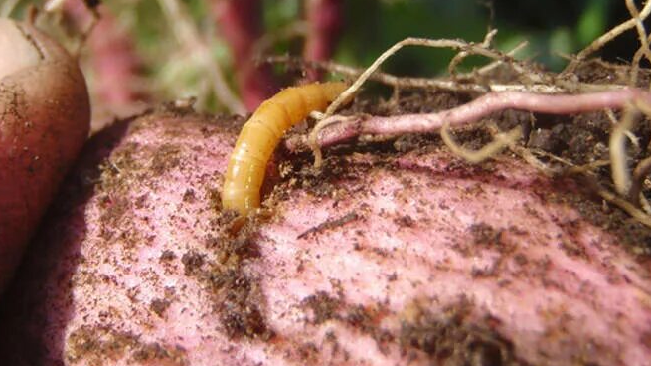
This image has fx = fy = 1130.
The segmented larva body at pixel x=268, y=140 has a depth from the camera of 84mm.
